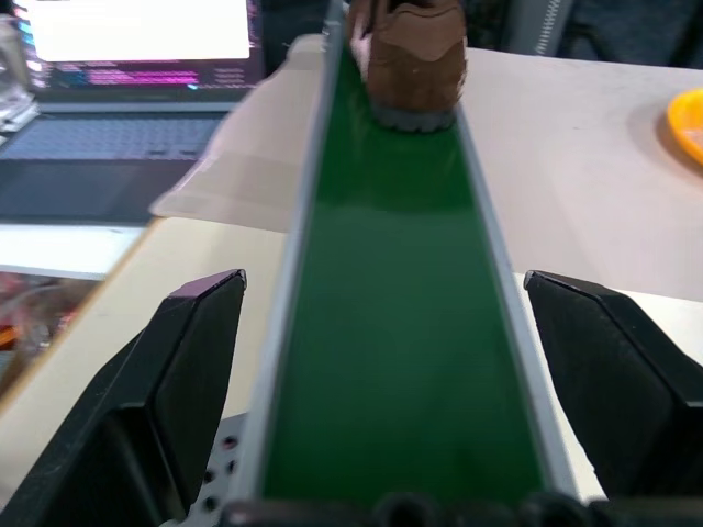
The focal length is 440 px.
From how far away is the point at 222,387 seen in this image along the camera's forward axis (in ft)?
0.291

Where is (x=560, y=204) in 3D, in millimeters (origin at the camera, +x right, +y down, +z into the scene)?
(145, -41, 297)

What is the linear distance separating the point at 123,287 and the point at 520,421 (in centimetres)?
22.6

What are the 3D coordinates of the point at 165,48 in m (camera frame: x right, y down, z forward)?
(-0.223, -0.260, 0.518)

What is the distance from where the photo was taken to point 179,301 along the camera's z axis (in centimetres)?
7.8

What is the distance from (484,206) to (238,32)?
0.445 metres

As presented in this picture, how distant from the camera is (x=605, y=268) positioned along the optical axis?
256mm

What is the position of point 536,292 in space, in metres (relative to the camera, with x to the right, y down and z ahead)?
(0.044, 0.007, 0.103)

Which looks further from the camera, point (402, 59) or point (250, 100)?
point (250, 100)

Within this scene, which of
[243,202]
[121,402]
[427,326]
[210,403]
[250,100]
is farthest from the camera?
[250,100]

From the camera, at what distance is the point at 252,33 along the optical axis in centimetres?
50.6

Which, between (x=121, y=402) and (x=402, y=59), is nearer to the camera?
(x=121, y=402)

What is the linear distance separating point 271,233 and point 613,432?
23.0 centimetres

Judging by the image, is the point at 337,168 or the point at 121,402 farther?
the point at 337,168

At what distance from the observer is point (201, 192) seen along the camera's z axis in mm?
308

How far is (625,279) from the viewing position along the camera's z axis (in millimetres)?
250

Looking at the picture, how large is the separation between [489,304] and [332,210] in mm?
76

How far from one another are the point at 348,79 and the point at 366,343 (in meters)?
0.201

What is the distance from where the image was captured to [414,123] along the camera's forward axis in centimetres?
23.6

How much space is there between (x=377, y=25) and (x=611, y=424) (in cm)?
22.1

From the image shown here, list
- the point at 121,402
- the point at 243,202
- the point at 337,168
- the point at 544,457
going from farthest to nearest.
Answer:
the point at 243,202, the point at 337,168, the point at 544,457, the point at 121,402

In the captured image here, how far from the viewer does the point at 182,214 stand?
29.3 cm

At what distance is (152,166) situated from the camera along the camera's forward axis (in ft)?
1.495
